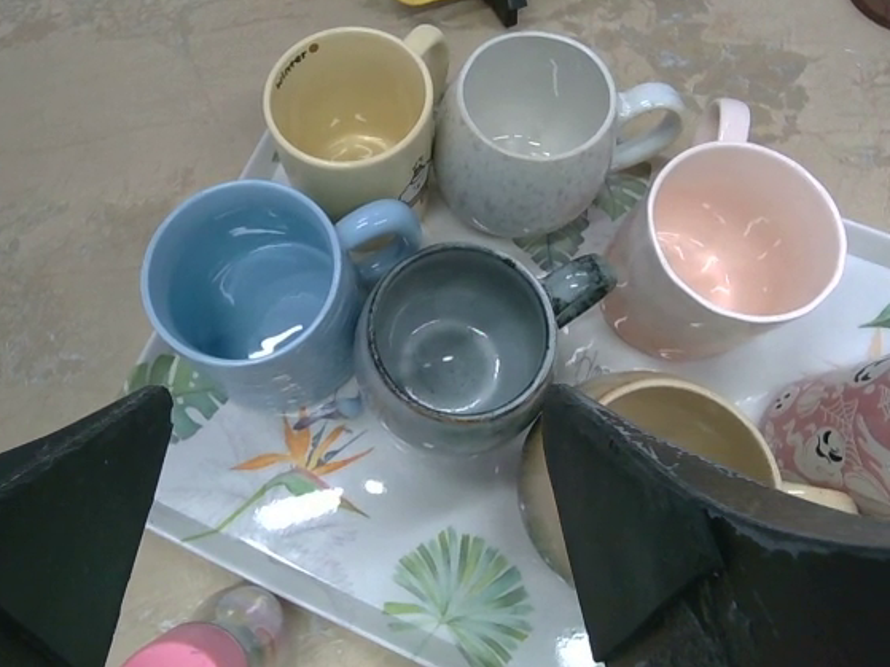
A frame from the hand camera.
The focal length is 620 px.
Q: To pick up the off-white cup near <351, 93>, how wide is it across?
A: In reality, the off-white cup near <351, 93> is 77 mm wide.
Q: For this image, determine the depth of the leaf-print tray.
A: In this image, the depth of the leaf-print tray is roughly 318 mm.
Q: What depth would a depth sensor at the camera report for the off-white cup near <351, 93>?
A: Looking through the camera, the off-white cup near <351, 93> is about 332 mm away.
